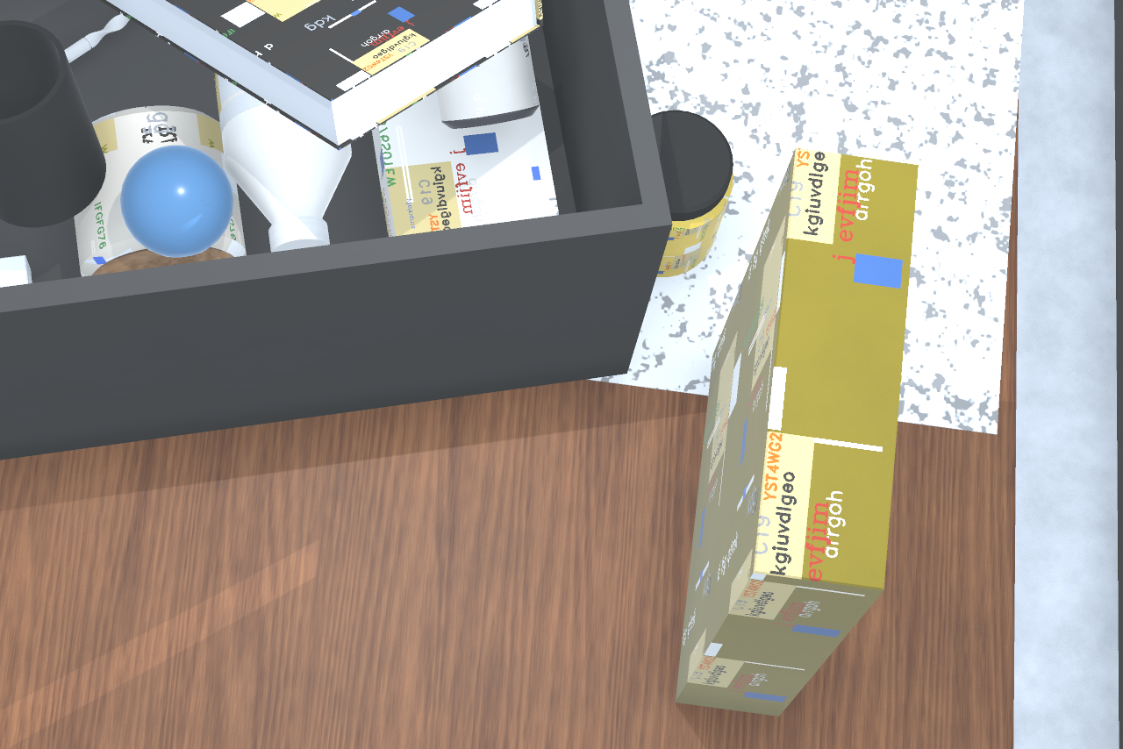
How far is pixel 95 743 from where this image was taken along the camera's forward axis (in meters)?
1.28

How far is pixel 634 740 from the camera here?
4.262 feet

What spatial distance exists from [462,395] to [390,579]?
0.11 meters

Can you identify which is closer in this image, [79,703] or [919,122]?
[79,703]

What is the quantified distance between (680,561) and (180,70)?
15.62 inches

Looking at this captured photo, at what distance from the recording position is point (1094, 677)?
1.96 meters

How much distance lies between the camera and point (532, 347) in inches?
50.88

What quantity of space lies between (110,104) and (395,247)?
0.32 metres

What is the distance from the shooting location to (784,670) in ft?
3.94

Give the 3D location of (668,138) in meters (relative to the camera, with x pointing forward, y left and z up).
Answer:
(1.305, -0.057, 0.125)

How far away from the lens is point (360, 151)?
1.39 metres

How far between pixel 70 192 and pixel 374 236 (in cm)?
18.8

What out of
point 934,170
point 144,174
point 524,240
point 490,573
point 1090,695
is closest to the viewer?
point 524,240

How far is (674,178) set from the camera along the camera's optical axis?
1297 millimetres

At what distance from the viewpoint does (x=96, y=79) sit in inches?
54.83

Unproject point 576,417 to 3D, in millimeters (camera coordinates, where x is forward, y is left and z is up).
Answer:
(1354, -8, -23)

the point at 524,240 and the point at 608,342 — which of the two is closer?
the point at 524,240
